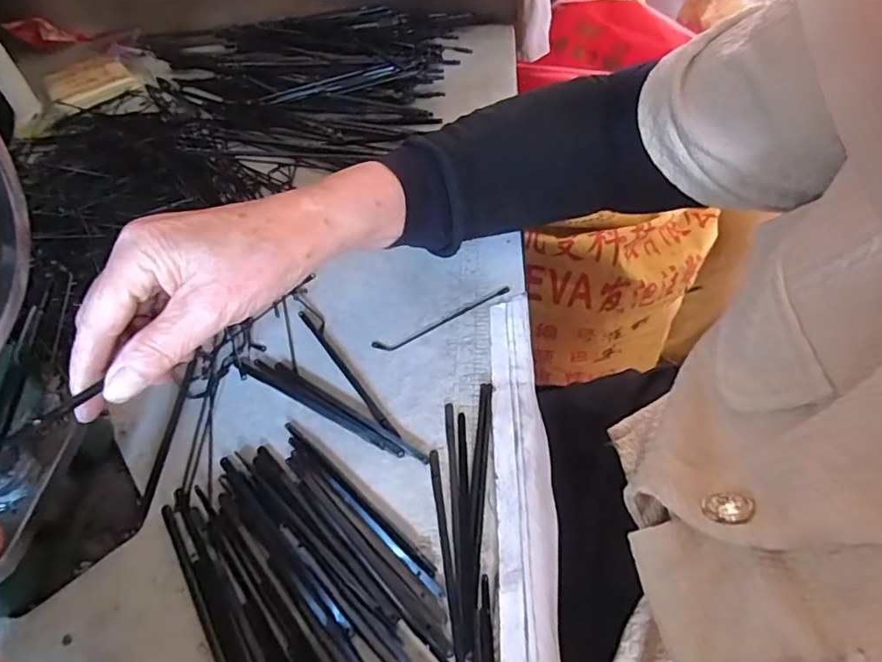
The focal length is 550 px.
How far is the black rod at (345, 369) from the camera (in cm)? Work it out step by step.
Endpoints: (303, 306), (398, 437)
Physical span ≈ 8.8 cm
Span in pixels = √((398 - 303)² + (437 - 306)²) = 162 px
Distance = focal length · physical span / span in pixels = 550 · 8.8 / 162 = 29.9 cm
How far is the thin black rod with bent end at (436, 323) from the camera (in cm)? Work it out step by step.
Endpoints: (372, 348), (511, 289)
Physical span ≈ 8.6 cm
Span in pixels = √((511 - 372)² + (348 - 289)²) = 151 px
Distance = focal length · physical span / span in pixels = 550 · 8.6 / 151 = 31.3 cm
